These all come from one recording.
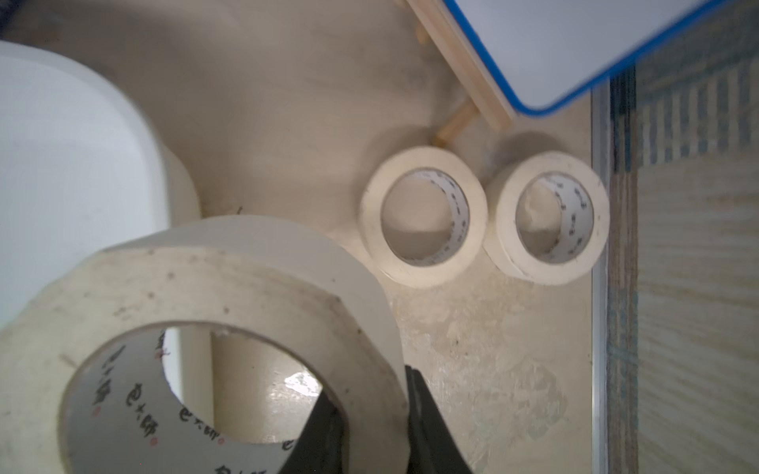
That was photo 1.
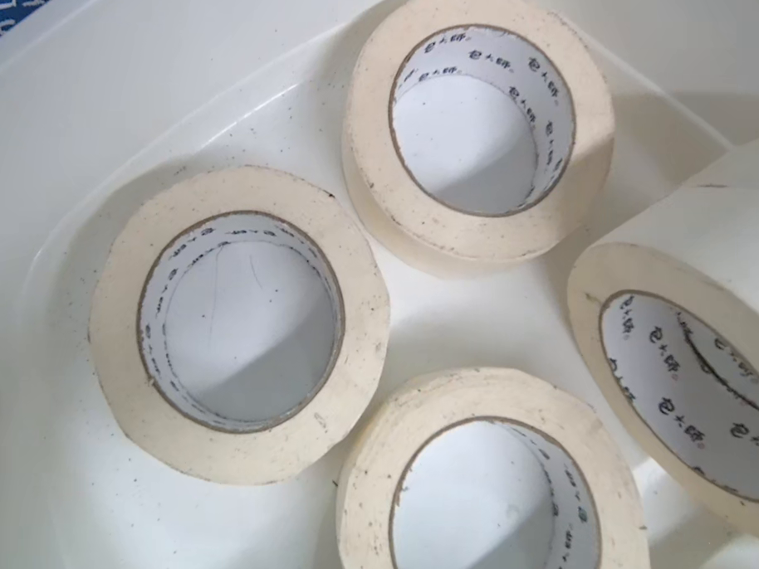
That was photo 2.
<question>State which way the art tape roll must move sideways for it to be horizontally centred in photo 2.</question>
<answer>Right</answer>
